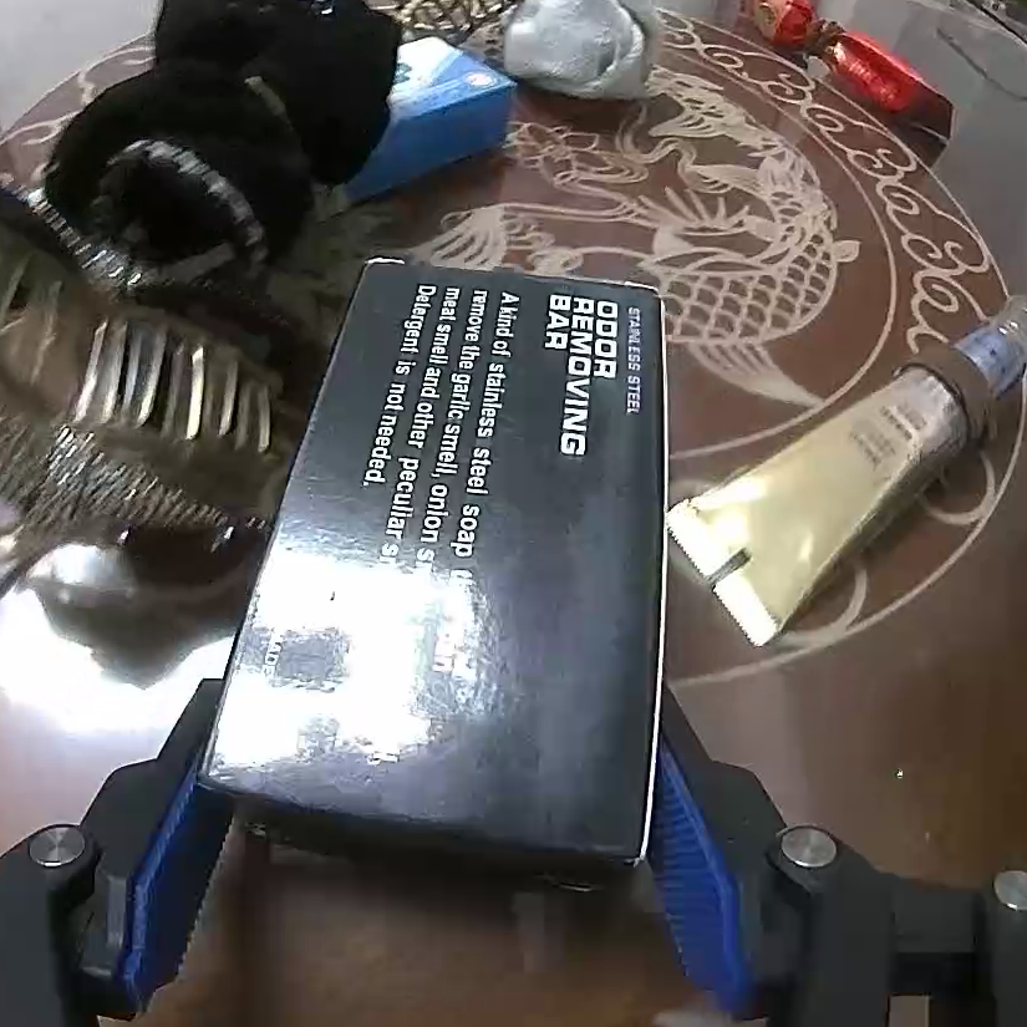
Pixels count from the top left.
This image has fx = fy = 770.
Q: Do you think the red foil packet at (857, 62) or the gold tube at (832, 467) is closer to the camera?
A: gold tube
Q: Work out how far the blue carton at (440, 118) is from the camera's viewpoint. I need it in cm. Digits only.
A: 19.7
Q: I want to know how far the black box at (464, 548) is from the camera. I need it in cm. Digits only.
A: 10.6
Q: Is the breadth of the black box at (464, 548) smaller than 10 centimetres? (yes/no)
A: Yes.
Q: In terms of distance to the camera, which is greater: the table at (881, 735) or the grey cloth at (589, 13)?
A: grey cloth
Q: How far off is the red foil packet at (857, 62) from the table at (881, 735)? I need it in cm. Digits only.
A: 29.9
